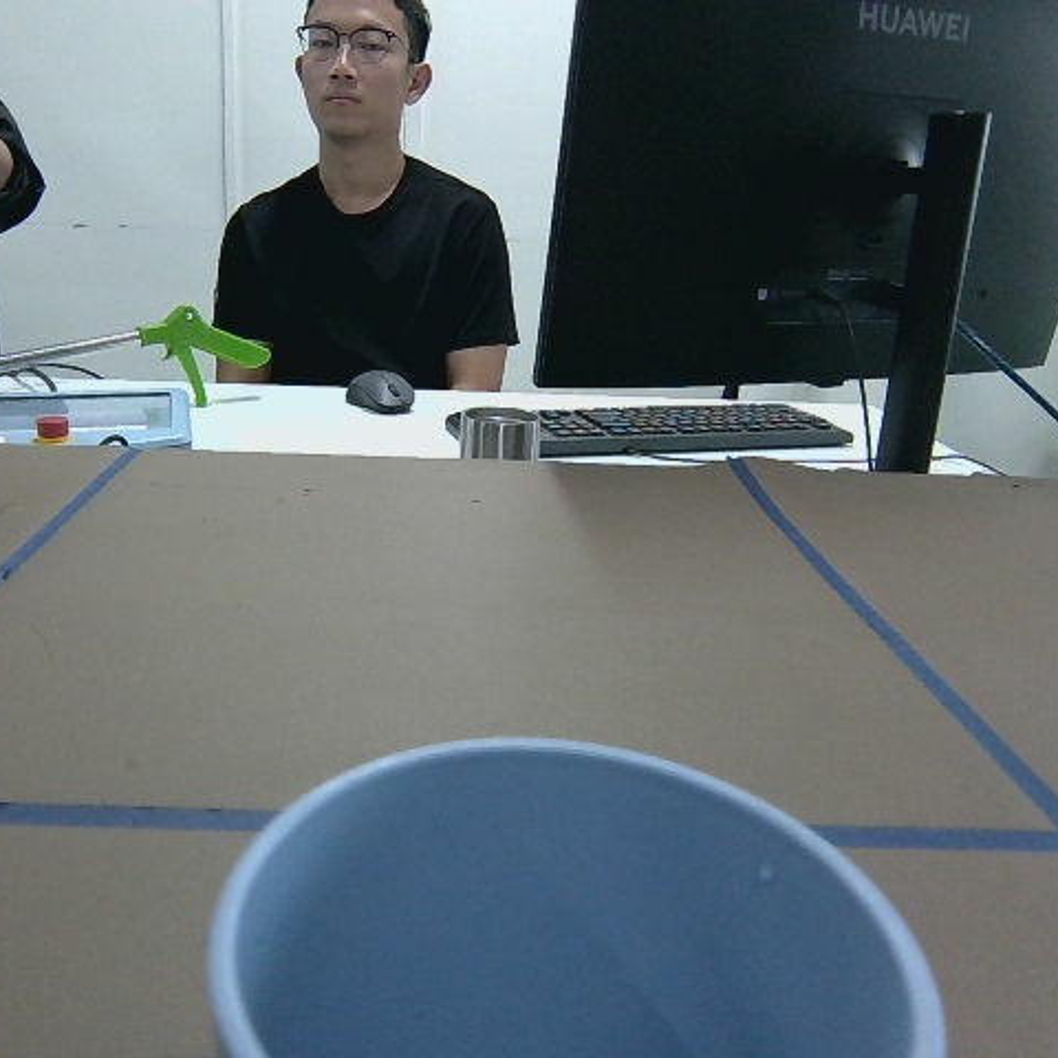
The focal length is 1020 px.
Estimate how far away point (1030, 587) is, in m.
0.505
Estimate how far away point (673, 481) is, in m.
0.653
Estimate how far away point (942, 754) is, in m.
0.354
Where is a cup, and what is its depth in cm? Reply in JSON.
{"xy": [488, 898], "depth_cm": 15.1}
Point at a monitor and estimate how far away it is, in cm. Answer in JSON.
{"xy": [743, 148], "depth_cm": 72.2}
